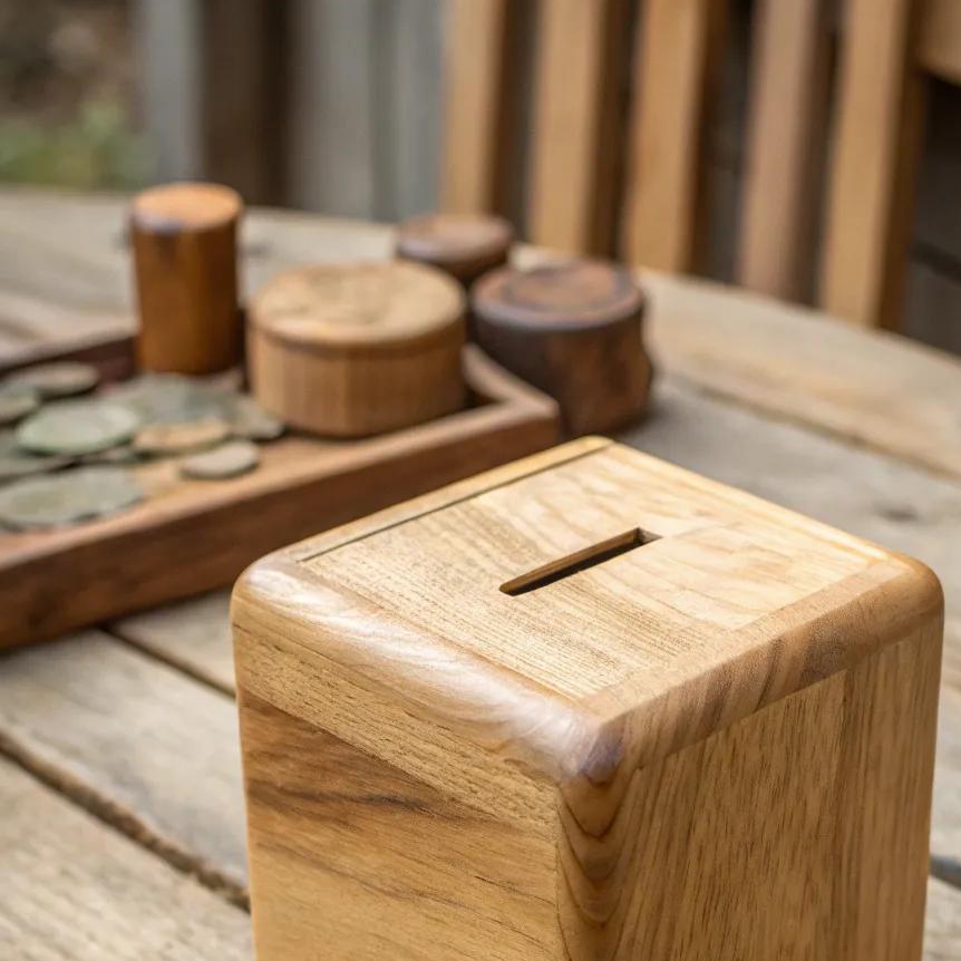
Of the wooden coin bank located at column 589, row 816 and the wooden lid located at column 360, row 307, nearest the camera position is the wooden coin bank.
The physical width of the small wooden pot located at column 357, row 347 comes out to 6.2 cm.
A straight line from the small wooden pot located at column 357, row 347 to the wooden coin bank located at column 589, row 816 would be 31.2 cm long.
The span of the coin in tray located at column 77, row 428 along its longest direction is 3.4 cm.
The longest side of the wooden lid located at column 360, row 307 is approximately 6.1 cm.
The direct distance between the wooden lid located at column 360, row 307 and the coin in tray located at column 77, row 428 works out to 8.8 cm.
